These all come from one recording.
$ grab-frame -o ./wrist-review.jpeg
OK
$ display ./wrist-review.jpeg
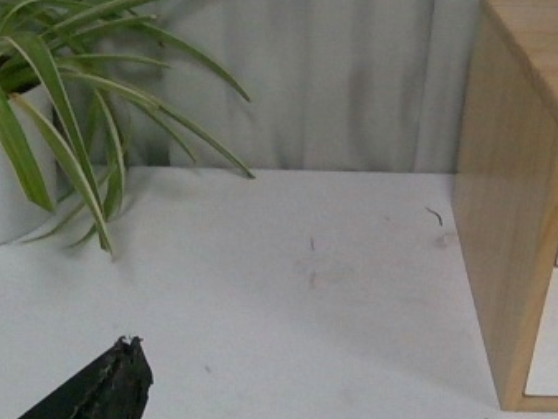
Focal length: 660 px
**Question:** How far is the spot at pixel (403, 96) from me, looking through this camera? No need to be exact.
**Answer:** 25 inches

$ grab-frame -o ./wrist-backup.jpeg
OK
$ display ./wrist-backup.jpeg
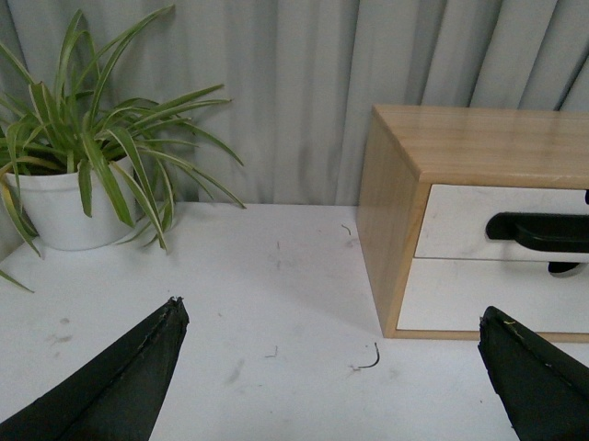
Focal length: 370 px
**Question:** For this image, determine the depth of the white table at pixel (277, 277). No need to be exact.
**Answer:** 20 inches

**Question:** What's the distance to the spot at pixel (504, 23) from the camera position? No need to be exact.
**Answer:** 19 inches

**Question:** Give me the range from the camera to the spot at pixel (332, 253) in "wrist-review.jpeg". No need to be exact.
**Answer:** 22 inches

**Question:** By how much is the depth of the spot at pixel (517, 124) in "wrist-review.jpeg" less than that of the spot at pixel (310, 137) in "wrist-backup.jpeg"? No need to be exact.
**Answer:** 9 inches

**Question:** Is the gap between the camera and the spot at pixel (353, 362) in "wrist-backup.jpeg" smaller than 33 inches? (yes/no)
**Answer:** Yes

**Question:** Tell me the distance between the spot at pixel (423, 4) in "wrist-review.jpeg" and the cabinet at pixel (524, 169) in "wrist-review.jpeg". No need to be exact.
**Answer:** 10 inches

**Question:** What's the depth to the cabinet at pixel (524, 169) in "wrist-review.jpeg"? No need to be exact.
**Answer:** 15 inches

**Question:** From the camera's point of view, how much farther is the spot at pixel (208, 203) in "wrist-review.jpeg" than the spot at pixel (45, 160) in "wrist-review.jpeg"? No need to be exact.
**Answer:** 4 inches

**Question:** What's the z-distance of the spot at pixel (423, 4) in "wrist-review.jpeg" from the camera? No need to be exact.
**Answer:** 23 inches

